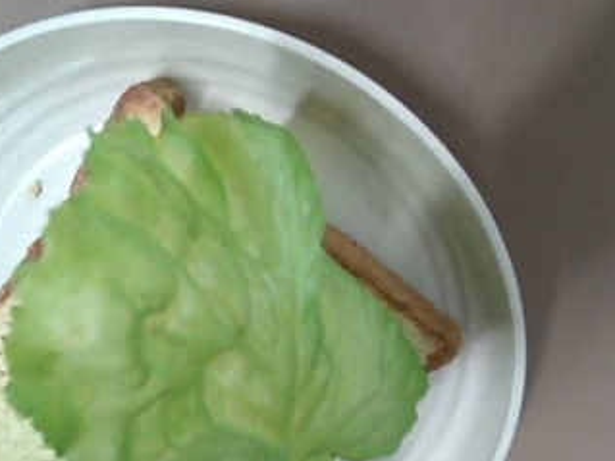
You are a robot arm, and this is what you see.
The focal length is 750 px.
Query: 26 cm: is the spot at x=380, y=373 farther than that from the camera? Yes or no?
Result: No
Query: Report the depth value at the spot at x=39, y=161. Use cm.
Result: I'd estimate 21.8 cm.
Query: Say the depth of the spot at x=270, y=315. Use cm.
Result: 13.8 cm.
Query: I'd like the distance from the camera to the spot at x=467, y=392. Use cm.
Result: Roughly 22.0 cm from the viewpoint.
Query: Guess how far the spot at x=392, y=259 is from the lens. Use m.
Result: The spot at x=392, y=259 sits about 0.219 m away.
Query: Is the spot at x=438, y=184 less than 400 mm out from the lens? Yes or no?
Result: Yes
